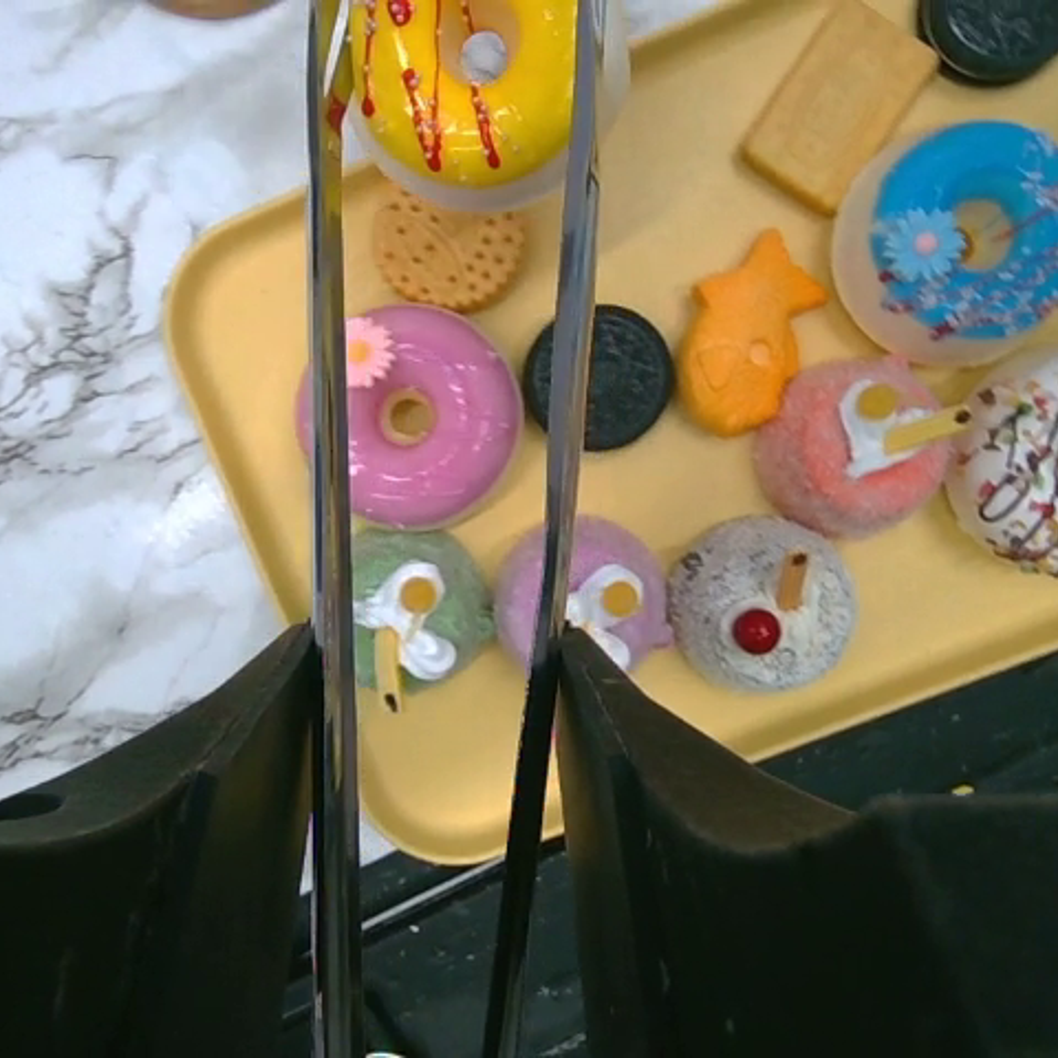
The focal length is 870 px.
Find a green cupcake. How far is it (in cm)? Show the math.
Location: (391, 560)
Opposite edges: (420, 534), (425, 684)
Span in the image = √((425 − 420)² + (684 − 534)²) = 150 px
Physical span ≈ 4.5 cm
Distance = focal length × physical span / span in the image = 870 × 4.5 / 150 = 26.1 cm
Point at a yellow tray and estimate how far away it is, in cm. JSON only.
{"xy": [948, 618], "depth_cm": 27.8}
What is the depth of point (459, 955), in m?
0.302
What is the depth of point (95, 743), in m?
0.301
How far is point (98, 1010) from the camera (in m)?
0.064
